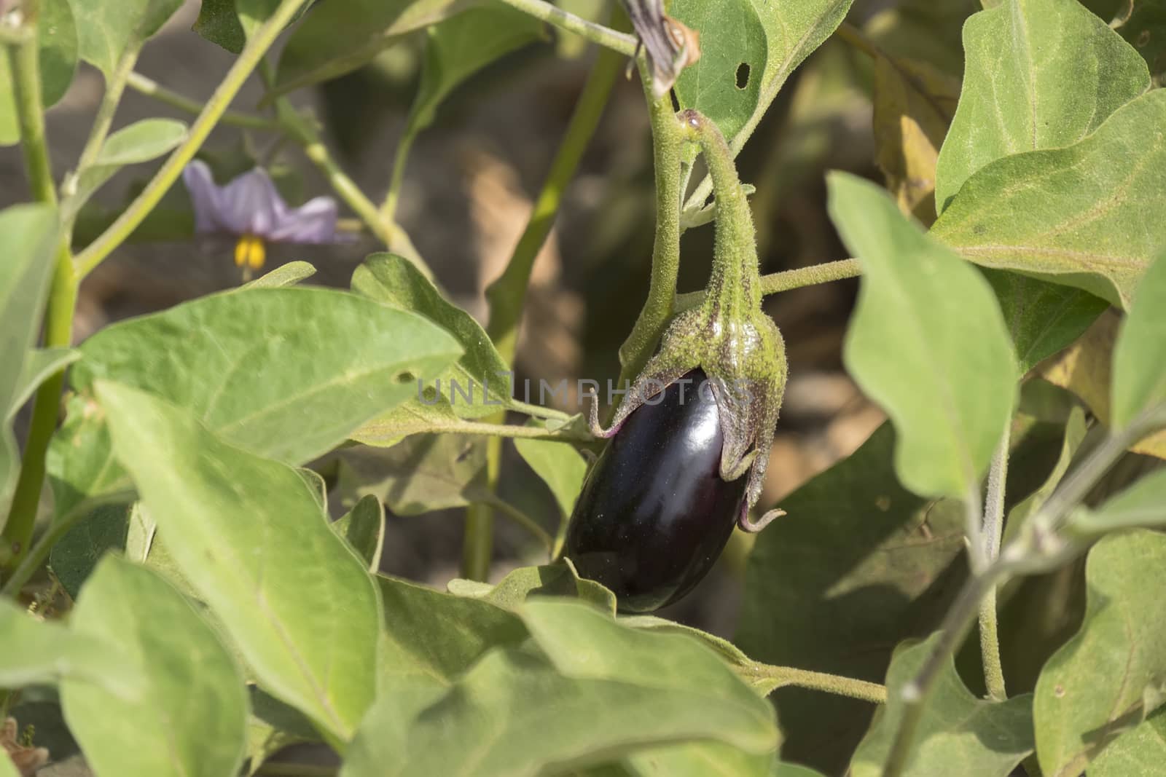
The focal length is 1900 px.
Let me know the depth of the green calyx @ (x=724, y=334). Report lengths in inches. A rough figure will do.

I'd estimate 21 inches.

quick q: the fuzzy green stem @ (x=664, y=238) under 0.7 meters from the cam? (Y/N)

Y

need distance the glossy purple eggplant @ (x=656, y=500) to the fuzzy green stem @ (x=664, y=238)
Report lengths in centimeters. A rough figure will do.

Just about 7 centimeters.

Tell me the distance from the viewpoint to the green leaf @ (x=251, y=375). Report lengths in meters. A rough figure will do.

Estimated at 0.45 meters.

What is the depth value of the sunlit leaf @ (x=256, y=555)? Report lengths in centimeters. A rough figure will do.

It's 43 centimeters away.

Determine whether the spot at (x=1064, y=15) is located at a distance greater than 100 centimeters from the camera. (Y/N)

N

